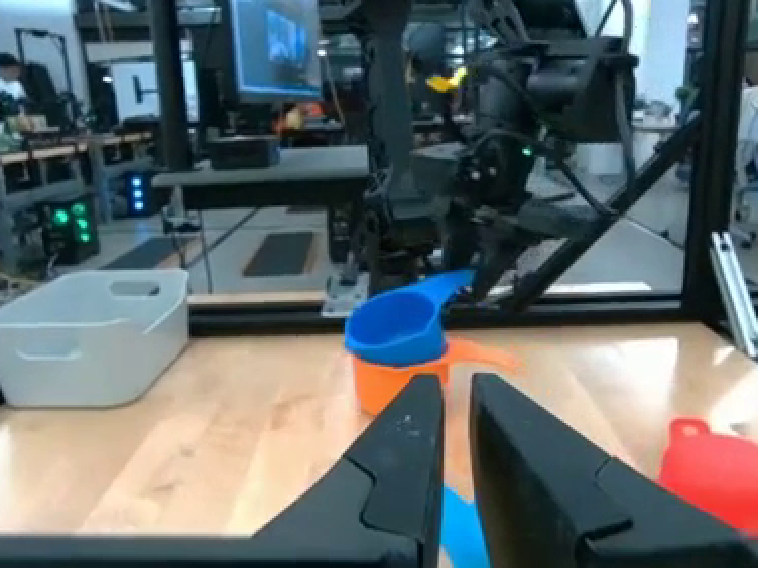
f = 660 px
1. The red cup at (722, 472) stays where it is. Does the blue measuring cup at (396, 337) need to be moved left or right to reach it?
right
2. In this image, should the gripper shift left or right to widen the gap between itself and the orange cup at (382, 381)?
right
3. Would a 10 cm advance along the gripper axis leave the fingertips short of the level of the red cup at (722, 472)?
yes
